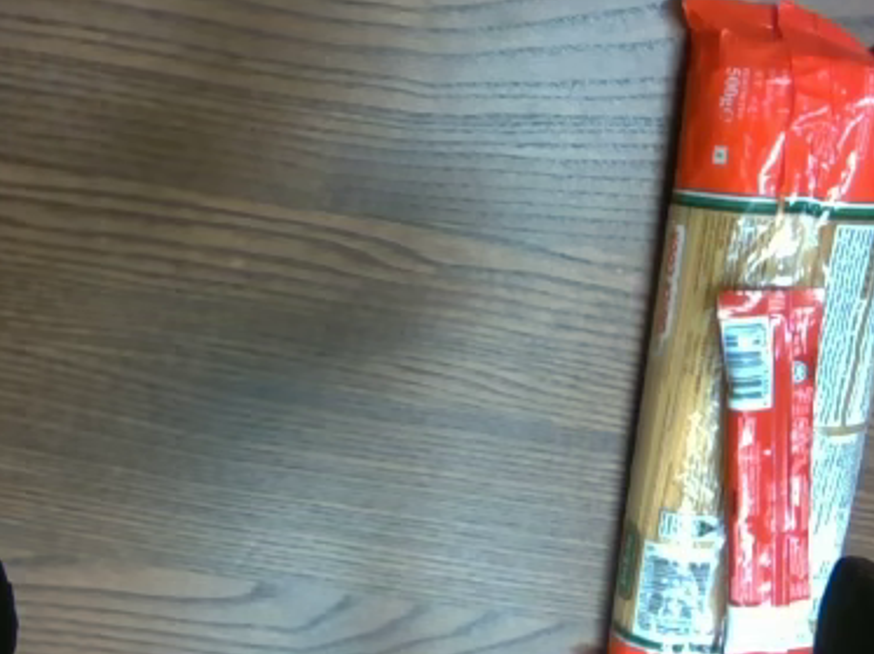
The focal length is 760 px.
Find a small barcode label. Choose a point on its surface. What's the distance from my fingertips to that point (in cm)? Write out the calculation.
Where the fingertips would meet: pixel (397, 599), depth ~ 9.5 cm
Small barcode label: pixel (746, 331), depth ~ 25.7 cm
Ahead = object depth - fingertip depth = 25.7 - 9.5 = 16.2 cm
Right of the fingertips ~ 11.7 cm
Down from the fingertips ~ -3.3 cm
Total distance = sqrt(ahead**2 + right**2 + down**2) = sqrt(16.2**2 + 11.7**2 + (-3.3)**2) = 20.3 cm
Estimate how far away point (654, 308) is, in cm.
29.6
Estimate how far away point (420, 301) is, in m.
0.29
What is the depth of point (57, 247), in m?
0.29
